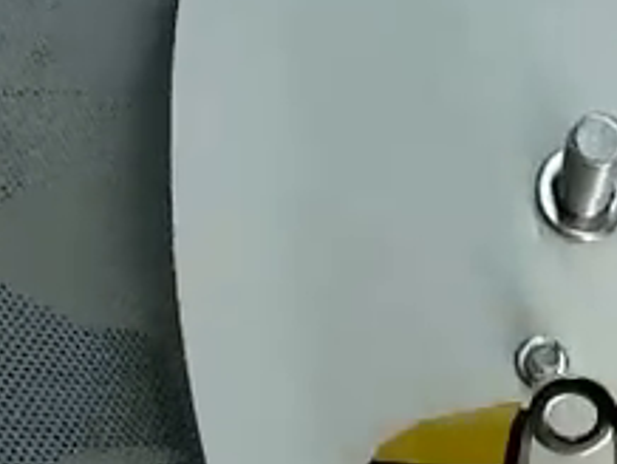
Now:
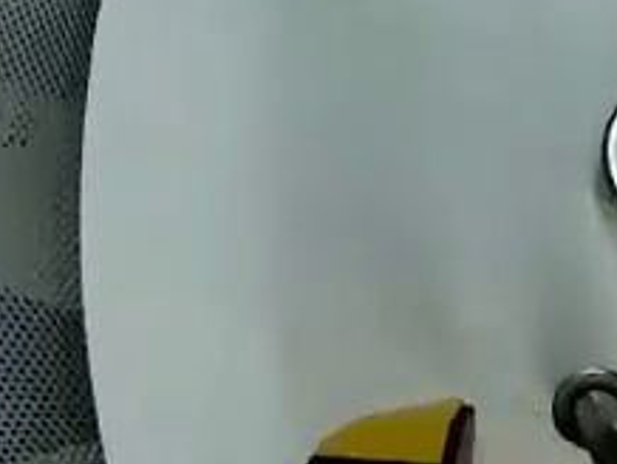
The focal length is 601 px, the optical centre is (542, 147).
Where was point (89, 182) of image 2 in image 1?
[178, 221]
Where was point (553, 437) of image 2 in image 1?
[514, 372]
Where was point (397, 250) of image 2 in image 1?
[410, 258]
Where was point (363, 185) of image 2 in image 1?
[386, 217]
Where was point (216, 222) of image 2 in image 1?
[284, 245]
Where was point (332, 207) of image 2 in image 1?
[366, 232]
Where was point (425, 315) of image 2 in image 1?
[430, 298]
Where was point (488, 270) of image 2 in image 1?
[469, 267]
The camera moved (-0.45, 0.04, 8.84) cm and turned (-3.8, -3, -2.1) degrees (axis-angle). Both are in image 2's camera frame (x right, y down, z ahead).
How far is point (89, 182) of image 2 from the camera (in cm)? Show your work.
Same point in image 1: (178, 221)
Lens distortion: too large to triangulate
Estimated depth ≈ 15.4 cm
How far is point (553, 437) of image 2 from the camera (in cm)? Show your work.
Same point in image 1: (514, 372)
Lens distortion: too large to triangulate
Estimated depth ≈ 13.2 cm
